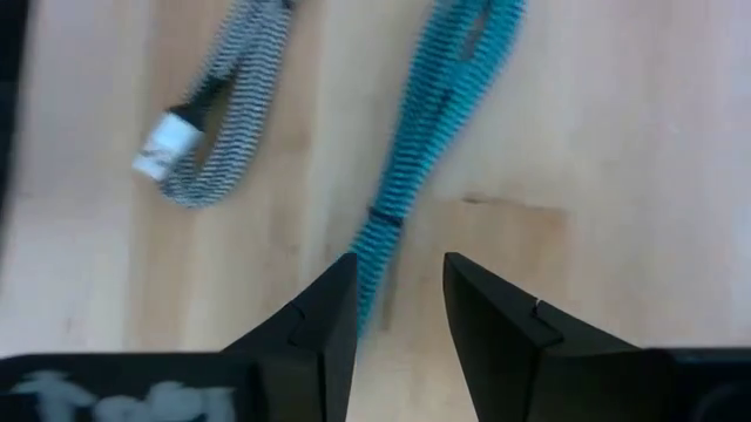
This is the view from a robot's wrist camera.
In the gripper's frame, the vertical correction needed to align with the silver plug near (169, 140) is 3 centimetres up.
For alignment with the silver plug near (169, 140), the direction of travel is left.
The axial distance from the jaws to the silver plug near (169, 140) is 3 centimetres.
